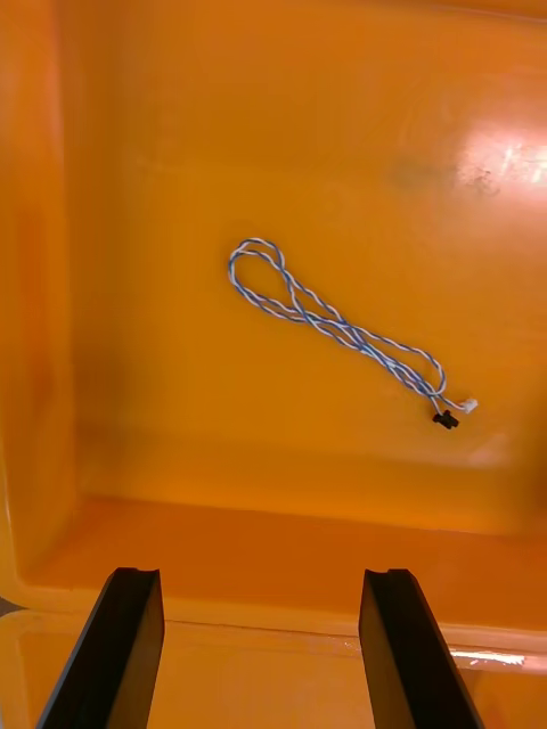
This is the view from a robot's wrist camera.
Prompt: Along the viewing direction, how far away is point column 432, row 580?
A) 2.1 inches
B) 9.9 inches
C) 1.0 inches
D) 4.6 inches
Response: B

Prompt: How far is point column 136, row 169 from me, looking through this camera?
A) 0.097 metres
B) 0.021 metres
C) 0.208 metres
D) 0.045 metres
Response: C

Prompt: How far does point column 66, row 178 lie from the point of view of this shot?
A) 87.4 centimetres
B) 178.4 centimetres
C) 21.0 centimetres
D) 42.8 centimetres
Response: C

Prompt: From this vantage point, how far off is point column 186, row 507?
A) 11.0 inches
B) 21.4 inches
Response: A

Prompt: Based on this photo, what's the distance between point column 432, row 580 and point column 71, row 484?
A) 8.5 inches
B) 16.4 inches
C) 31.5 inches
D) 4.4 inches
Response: A

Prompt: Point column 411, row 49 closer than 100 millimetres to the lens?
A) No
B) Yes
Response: A

